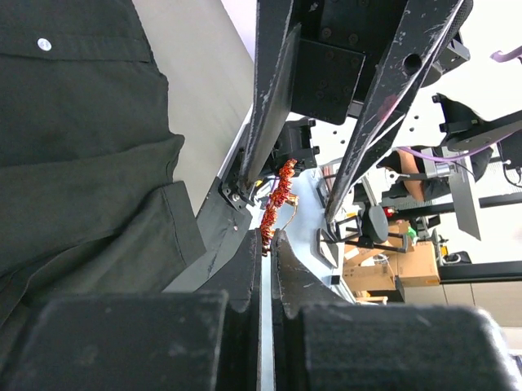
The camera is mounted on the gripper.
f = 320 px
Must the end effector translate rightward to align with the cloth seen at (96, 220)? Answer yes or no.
No
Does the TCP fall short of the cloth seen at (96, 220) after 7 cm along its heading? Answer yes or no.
Yes
